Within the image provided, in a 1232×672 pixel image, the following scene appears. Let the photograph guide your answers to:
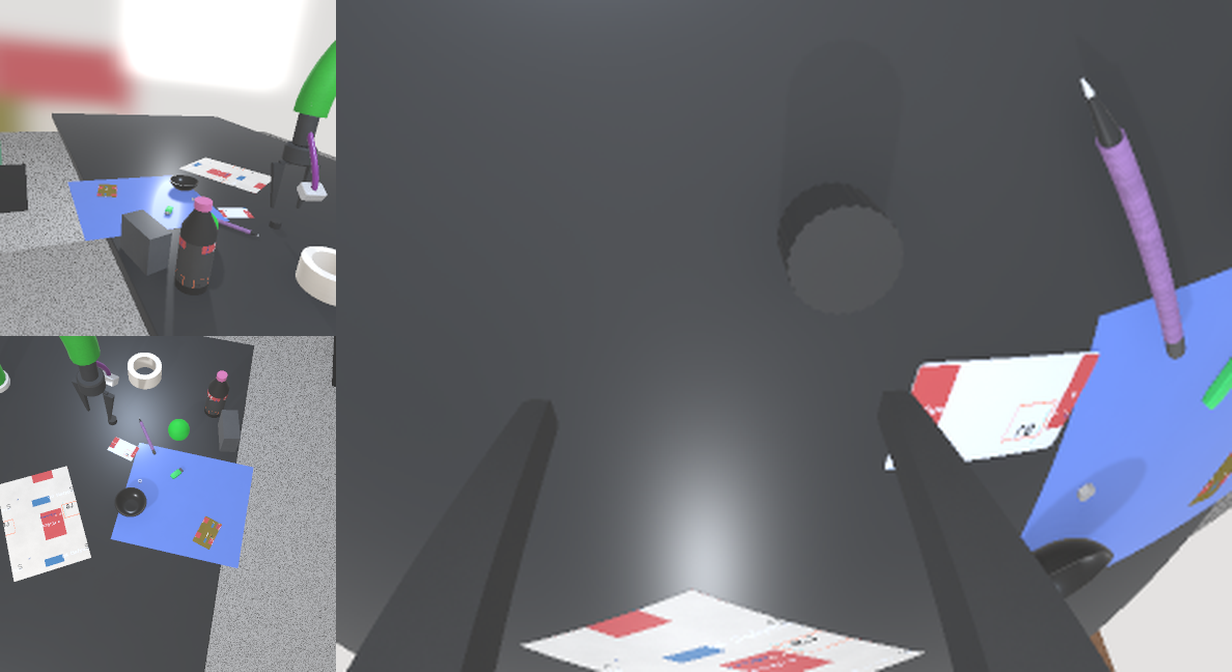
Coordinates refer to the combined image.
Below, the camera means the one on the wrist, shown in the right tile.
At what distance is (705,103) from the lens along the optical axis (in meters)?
0.100

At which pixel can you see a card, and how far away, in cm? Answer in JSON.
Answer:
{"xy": [1002, 401], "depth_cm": 17.2}

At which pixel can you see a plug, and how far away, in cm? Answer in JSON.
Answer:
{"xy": [1224, 378], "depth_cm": 19.9}

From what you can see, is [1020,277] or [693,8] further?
[1020,277]

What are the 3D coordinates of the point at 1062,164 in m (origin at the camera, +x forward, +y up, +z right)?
(0.120, 0.048, 0.084)

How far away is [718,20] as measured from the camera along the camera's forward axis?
8.9 centimetres

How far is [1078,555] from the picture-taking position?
237mm

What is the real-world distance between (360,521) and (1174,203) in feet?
1.374

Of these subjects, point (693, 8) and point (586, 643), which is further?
point (586, 643)

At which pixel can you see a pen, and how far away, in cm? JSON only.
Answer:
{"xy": [1141, 219], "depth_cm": 12.4}

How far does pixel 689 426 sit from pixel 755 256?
0.066m

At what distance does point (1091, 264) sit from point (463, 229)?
197 millimetres

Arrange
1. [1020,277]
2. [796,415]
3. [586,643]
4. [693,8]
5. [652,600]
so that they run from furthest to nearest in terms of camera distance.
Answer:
[586,643], [652,600], [796,415], [1020,277], [693,8]

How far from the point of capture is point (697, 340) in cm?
13.7

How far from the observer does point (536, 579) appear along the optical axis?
8.65 inches

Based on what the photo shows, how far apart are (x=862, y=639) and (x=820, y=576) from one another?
0.472 feet

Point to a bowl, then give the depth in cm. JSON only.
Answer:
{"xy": [1070, 555], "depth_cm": 24.0}

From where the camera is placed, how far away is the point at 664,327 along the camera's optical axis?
13.3 centimetres

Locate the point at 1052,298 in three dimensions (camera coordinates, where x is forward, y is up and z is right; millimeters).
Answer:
(148, 11, 93)

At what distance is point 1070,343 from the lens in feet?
0.533

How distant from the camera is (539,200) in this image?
0.348ft
